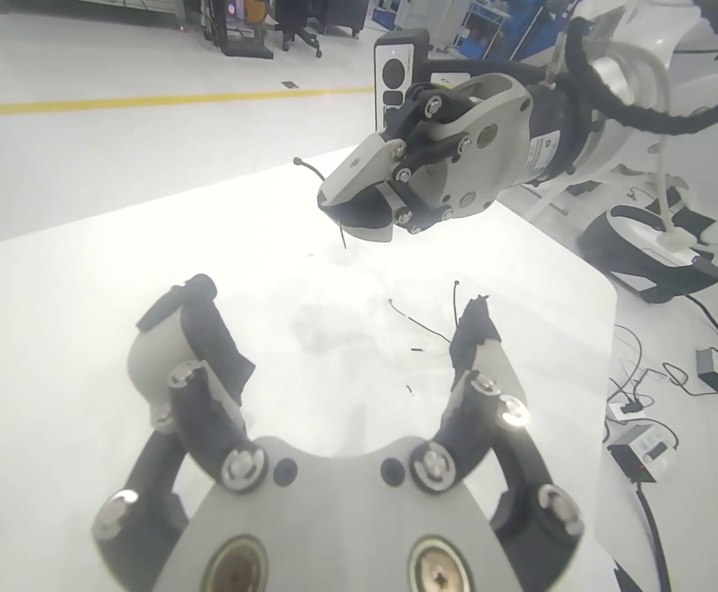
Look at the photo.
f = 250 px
Depth-wise, of the spot at (488, 477) and the spot at (358, 148), the nearer is the spot at (358, 148).
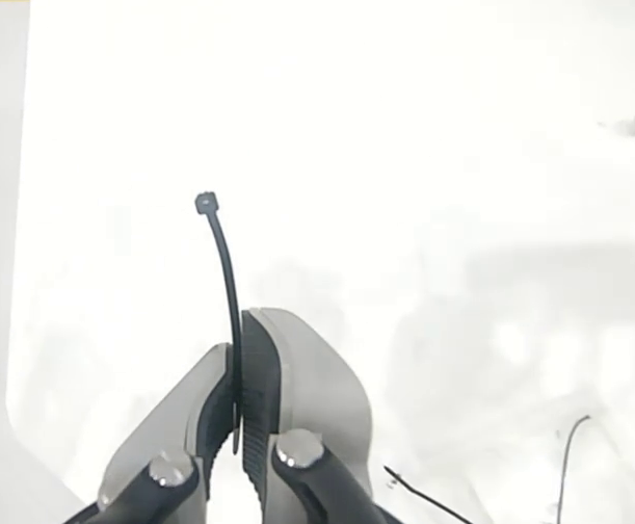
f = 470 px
Depth-wise, of the spot at (139, 418) and the spot at (500, 488), the nearer is the spot at (500, 488).
